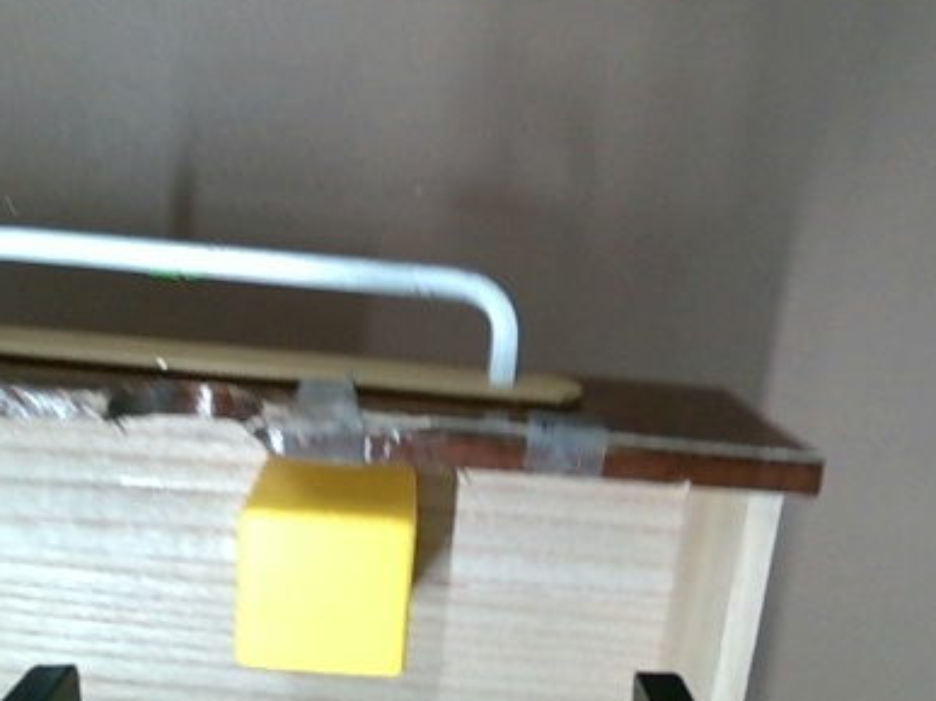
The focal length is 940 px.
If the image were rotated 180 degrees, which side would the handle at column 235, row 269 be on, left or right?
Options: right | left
right
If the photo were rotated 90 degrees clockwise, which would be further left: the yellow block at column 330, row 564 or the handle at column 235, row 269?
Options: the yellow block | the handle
the yellow block
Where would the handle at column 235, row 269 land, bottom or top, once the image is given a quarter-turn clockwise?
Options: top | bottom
top
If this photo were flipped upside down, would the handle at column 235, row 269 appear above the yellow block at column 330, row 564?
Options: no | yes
no
